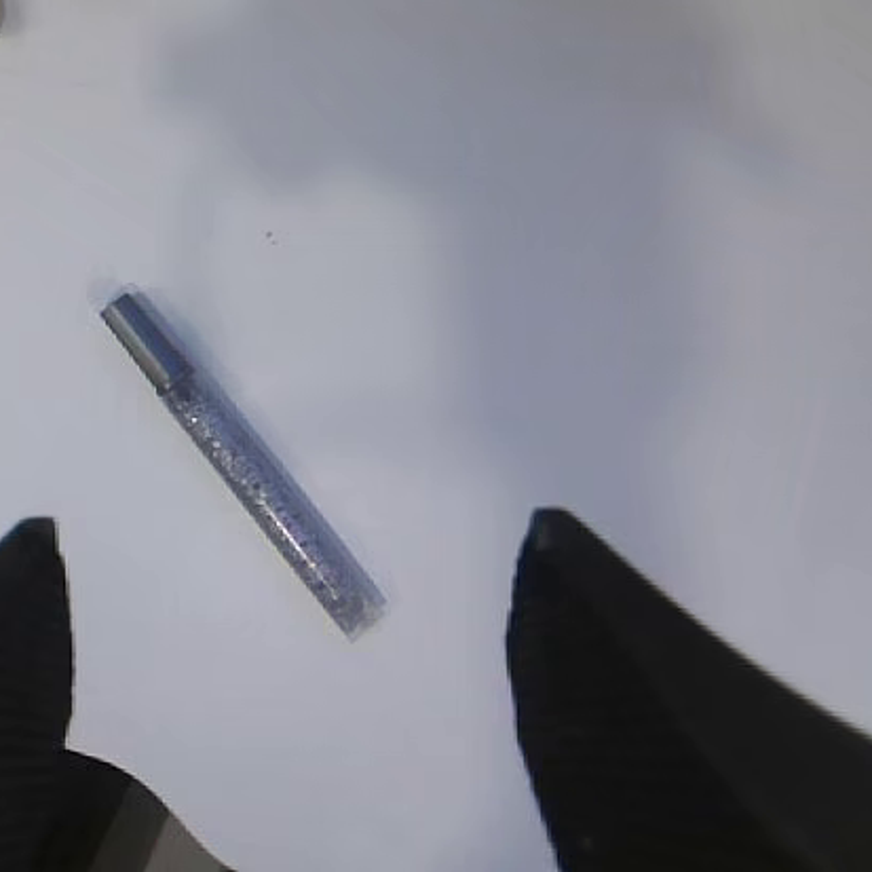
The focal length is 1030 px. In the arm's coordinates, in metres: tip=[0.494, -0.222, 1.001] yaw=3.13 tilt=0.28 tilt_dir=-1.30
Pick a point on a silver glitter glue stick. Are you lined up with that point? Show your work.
Silver glitter glue stick: pixel (269, 493)
Where the gripper would land: (323, 306)
Offset right in the picture ~ -0.016 m
Offset up in the picture ~ -0.056 m
Picture right, in the arm's axes = (cos(yaw), sin(yaw)) = (cos(3.13), sin(3.13)) = (-1.000, 0.012)
Picture up, in the arm's axes = (-sin(yaw), cos(yaw)) = (-0.012, -1.000)
Move = offset right * picture right + offset up * picture up = -0.016 * (-1.000, 0.012) + (-0.056) * (-0.012, -1.000) = (0.017, 0.056) m
New position = tip + move = (0.494, -0.222) + (0.017, 0.056) = (0.511, -0.166) m
Distance to move = sqrt(0.017**2 + 0.056**2) = 0.059 m
Lined up (within 0.02 m)? 0.059 >= 0.02, so no
